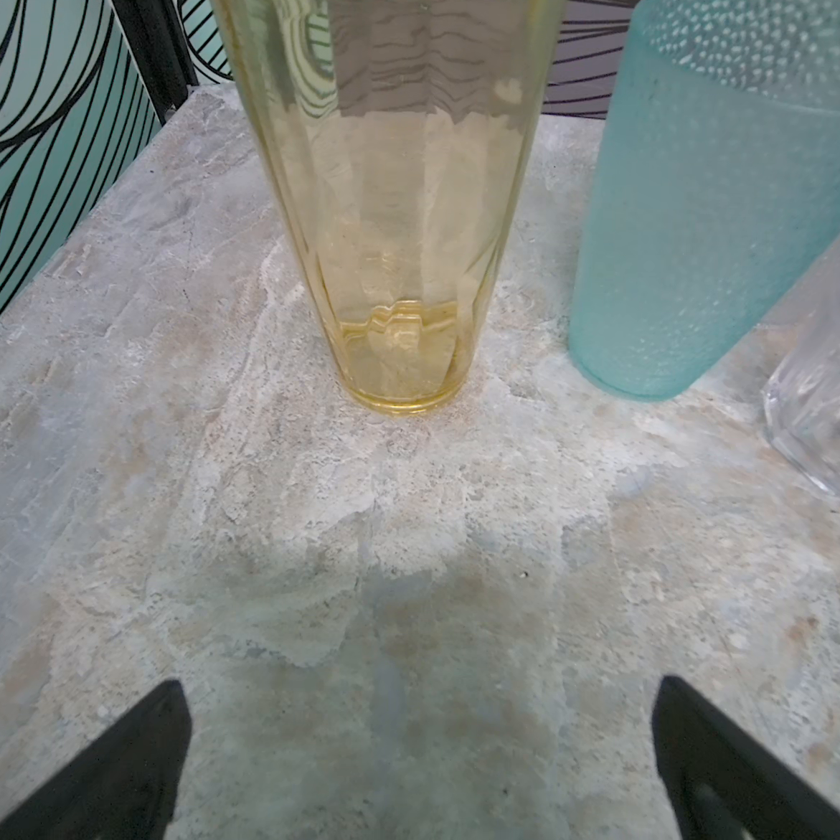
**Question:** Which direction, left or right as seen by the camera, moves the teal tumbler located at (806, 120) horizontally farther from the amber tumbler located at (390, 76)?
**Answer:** right

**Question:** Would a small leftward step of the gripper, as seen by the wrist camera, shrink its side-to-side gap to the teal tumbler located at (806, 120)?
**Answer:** no

